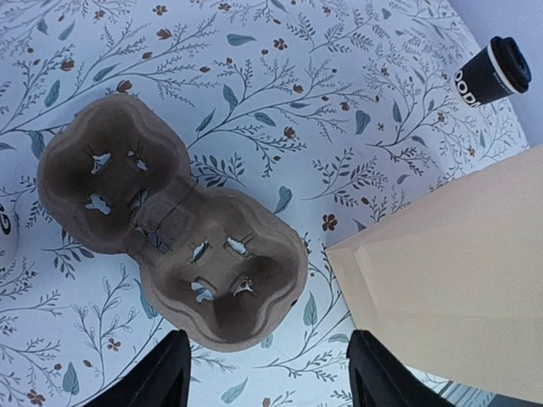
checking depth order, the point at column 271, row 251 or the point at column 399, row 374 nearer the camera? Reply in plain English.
Of the point at column 271, row 251 and the point at column 399, row 374, the shallower in depth is the point at column 399, row 374.
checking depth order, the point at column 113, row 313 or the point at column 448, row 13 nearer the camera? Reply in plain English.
Of the point at column 113, row 313 and the point at column 448, row 13, the shallower in depth is the point at column 113, row 313.
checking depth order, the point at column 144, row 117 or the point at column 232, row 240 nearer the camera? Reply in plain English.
Of the point at column 144, row 117 and the point at column 232, row 240, the shallower in depth is the point at column 144, row 117.
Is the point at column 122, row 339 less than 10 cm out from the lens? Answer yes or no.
No
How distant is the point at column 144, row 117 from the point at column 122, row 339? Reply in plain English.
The point at column 122, row 339 and the point at column 144, row 117 sit about 17.7 cm from each other.
